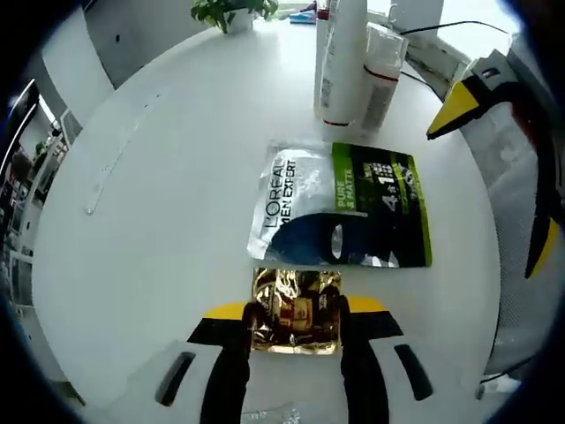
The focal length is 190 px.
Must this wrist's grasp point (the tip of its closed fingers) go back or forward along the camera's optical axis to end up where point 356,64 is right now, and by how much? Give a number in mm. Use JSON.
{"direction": "back", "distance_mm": 31}

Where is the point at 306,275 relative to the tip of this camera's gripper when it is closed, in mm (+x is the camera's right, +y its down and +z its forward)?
(17, -5, 5)

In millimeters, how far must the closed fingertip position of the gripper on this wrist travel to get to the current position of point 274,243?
32

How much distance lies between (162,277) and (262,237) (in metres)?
0.098

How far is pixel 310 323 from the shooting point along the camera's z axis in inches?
4.52

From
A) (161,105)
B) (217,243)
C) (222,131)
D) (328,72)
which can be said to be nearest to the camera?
(328,72)

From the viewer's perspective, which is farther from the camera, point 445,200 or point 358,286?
point 445,200

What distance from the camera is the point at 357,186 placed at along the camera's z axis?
0.505 ft

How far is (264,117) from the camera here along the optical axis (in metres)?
0.203

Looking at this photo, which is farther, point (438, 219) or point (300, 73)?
point (300, 73)

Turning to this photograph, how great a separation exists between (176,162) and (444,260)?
29.9cm

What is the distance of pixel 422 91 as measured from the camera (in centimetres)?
25.3

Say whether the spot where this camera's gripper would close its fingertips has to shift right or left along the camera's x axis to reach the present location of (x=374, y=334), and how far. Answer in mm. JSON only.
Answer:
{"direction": "right", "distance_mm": 39}

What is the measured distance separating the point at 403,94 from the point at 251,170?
305 mm

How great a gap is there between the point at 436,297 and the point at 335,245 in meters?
0.111

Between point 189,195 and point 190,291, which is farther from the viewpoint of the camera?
point 189,195

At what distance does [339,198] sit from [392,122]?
5.96 inches

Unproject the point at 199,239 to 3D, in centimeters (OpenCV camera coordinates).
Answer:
(-7.3, 2.3, 14.4)

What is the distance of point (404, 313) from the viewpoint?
11.2 centimetres

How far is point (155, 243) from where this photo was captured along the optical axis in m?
0.143

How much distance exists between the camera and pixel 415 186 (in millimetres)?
156

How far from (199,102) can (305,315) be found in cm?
31.1

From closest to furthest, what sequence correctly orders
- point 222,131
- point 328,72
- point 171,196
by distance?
point 328,72
point 171,196
point 222,131

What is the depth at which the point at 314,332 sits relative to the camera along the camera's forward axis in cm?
11.2

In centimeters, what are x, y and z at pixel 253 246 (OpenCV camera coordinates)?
(-2.5, 2.5, 13.8)

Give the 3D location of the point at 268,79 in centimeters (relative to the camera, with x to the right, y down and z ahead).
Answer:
(-3.0, -21.4, 24.8)

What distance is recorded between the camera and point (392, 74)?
102 millimetres
